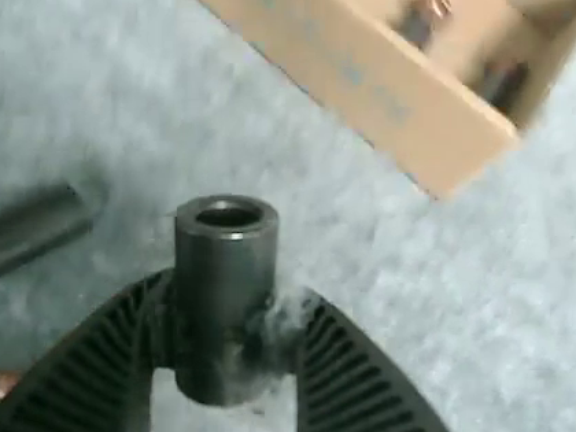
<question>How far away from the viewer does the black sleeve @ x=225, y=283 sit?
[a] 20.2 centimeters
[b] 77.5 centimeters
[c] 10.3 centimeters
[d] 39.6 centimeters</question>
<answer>[c] 10.3 centimeters</answer>
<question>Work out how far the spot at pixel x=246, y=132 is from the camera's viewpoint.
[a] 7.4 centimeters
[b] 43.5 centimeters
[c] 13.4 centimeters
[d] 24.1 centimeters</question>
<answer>[d] 24.1 centimeters</answer>
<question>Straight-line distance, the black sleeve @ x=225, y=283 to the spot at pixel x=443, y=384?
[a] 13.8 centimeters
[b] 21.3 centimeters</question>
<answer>[a] 13.8 centimeters</answer>
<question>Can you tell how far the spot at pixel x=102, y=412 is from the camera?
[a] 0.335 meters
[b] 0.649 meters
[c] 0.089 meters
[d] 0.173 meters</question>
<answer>[c] 0.089 meters</answer>
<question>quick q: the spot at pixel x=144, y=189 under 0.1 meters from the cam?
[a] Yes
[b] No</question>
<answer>[b] No</answer>
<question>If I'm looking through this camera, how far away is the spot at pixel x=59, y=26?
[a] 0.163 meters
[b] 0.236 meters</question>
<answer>[b] 0.236 meters</answer>
